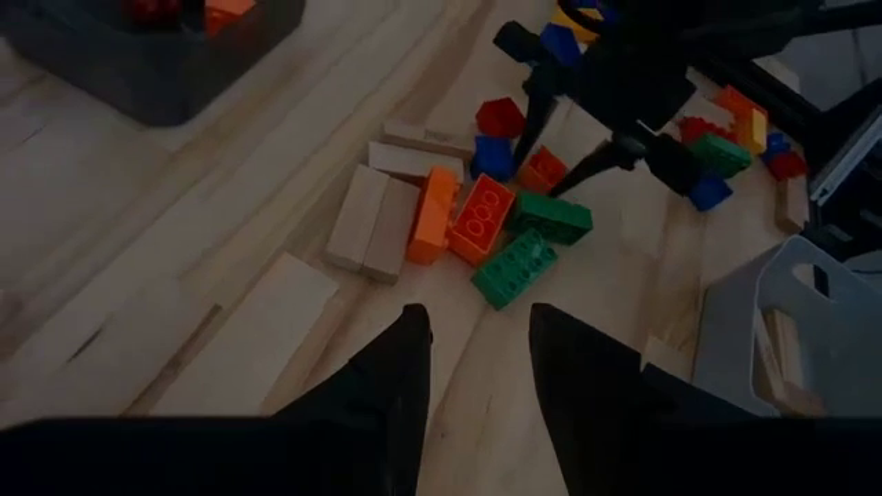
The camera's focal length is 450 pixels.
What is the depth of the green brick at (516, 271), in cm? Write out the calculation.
Physical size ≈ 3.1 cm
Edge pixels: (502, 253), (529, 286)
Apparent size = √((529 − 502)² + (286 − 253)²) = 43 px
Distance = focal length × physical size / apparent size = 450 × 3.1 / 43 = 32.4 cm
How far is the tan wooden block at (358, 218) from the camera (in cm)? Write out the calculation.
Physical size ≈ 2.4 cm
Edge pixels: (339, 212), (373, 223)
Apparent size = √((373 − 339)² + (223 − 212)²) = 36 px
Distance = focal length × physical size / apparent size = 450 × 2.4 / 36 = 30.0 cm
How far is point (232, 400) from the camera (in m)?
0.243
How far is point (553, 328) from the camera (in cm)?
9.0
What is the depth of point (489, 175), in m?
0.372
